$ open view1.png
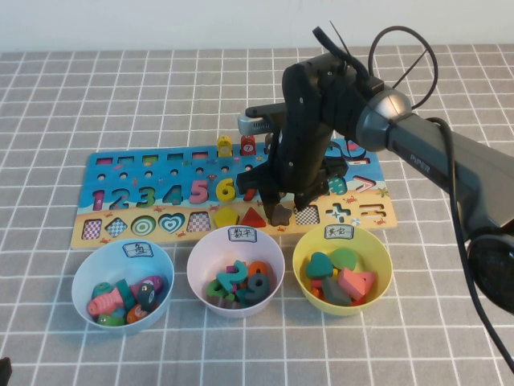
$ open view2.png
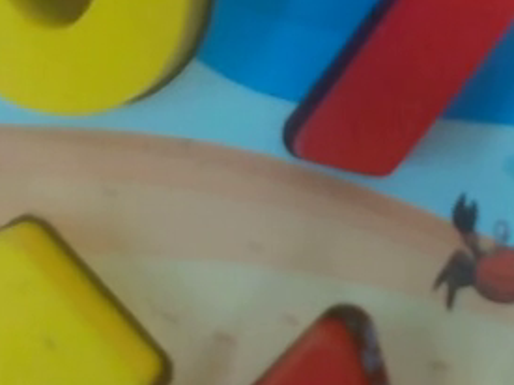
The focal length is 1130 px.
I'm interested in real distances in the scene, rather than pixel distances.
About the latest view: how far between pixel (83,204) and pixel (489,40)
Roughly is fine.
around 5 cm

